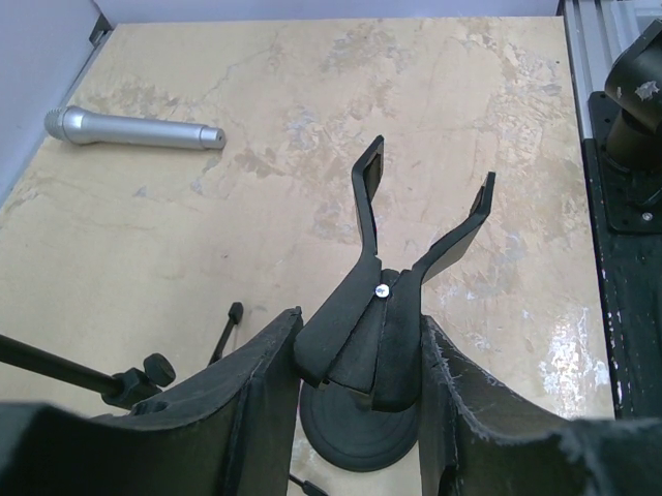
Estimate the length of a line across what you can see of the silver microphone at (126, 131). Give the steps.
Physical size ≈ 23.4 cm
Endpoints: (44, 120), (223, 146)
Size in pixels = √((223 − 44)² + (146 − 120)²) = 181 px
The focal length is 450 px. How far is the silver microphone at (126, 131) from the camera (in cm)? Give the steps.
Distance from the camera = focal length × physical size / size in pixels = 450 × 23.4 / 181 = 58.2 cm
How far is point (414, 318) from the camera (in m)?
0.123
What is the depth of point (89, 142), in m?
0.572
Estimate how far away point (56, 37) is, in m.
0.651
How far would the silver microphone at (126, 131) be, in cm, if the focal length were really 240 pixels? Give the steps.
Distance from the camera = focal length × physical size / size in pixels = 240 × 23.4 / 181 = 31.0 cm
